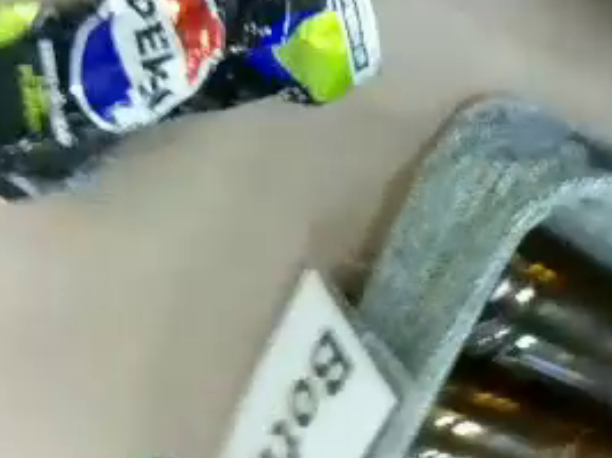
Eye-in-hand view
Please verify whether the lens is less than 60 centimeters from point [373, 298]. (yes/no)
Answer: Yes.
the camera and point [304, 426] less than 60 centimeters apart? (yes/no)
Answer: Yes.
what depth is point [491, 424] at
Round it.
Answer: 29 centimeters.
Find out if point [26, 277] is farther than 70 centimeters from the camera
(yes/no)
Answer: No.
Would you say point [169, 270] lies more than 21 centimeters from where the camera is? (yes/no)
Answer: Yes.
Estimate the distance that separates point [26, 277] and point [360, 222]. Round it.
Answer: 13 centimeters.
Please report the distance between the lens and point [360, 222]. Round it.
Answer: 31 centimeters.
From where this photo was taken, how far away is point [564, 217]? Round it.
Answer: 31 centimeters.
